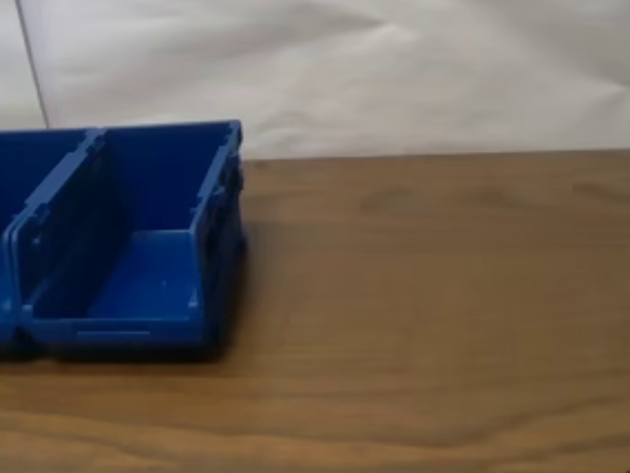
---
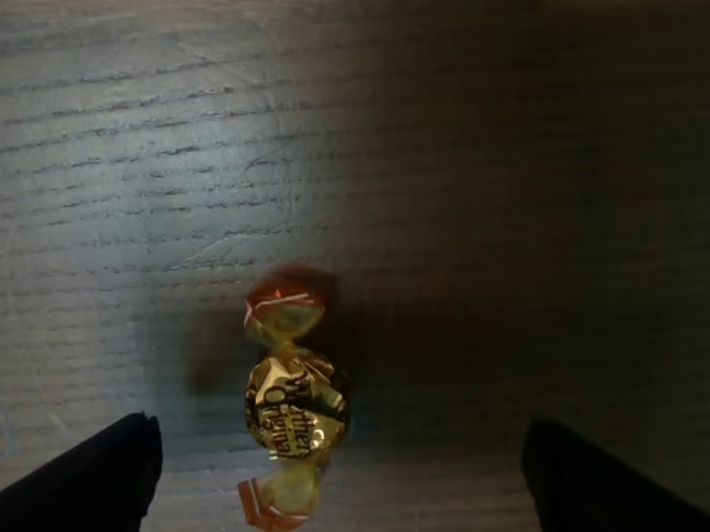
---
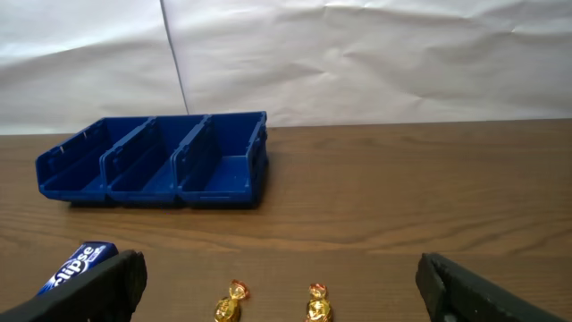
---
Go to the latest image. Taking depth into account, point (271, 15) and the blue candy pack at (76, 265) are 46.1 centimetres apart.
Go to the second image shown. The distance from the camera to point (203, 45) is 9.2 centimetres.
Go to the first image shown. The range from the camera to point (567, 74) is 57.0 centimetres.
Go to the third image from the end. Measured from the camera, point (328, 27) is 56.0 centimetres away.
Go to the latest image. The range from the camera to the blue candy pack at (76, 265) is 29.4 centimetres.
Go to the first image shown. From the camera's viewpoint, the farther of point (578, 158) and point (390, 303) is point (578, 158).
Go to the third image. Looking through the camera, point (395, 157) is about 48.2 centimetres away.
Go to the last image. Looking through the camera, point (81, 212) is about 41.3 centimetres away.
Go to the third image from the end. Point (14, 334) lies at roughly 36.9 centimetres from the camera.
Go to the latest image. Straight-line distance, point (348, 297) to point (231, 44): 46.6 centimetres.
